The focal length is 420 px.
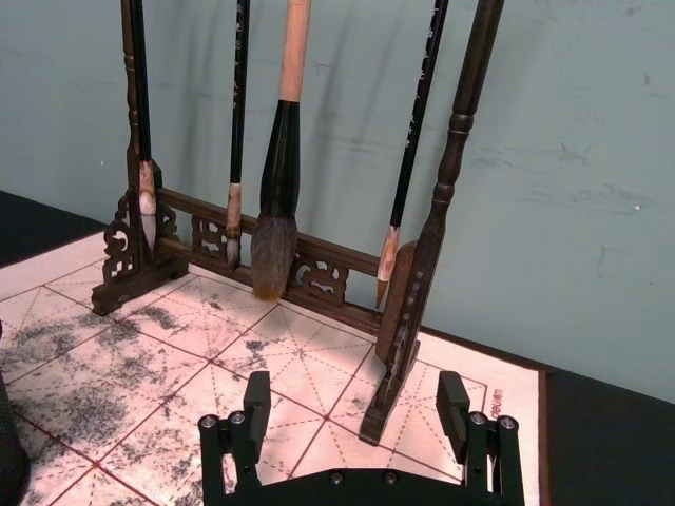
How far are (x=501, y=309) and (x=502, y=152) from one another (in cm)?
14.2

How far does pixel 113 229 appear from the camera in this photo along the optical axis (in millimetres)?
346

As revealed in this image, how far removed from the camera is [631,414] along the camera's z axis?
0.315 meters

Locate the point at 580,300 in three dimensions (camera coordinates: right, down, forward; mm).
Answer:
(207, 40, 353)

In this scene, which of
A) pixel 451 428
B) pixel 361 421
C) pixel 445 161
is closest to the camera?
pixel 451 428

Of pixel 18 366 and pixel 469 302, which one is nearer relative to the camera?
pixel 18 366

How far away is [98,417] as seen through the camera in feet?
0.858

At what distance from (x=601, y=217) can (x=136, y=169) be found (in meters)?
0.375

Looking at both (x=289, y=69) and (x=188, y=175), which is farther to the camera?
(x=188, y=175)

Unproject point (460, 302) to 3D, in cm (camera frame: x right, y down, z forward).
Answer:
(11.4, 4.5, 38.9)

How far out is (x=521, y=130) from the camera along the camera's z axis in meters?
0.325

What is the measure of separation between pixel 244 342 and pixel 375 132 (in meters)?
0.212

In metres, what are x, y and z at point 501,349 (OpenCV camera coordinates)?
(0.154, 0.090, 0.390)

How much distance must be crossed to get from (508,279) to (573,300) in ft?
0.181

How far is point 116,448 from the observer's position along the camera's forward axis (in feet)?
0.802

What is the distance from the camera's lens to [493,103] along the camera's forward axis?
32.5 cm

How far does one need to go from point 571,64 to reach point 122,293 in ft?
1.328

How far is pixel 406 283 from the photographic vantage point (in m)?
0.264

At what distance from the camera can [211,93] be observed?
0.416 meters

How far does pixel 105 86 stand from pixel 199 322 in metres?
0.292

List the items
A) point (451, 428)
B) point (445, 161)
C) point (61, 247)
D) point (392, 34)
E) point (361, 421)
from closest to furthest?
point (451, 428) → point (445, 161) → point (361, 421) → point (392, 34) → point (61, 247)

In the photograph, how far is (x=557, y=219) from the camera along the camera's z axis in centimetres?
33.8

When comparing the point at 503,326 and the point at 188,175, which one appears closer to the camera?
the point at 503,326
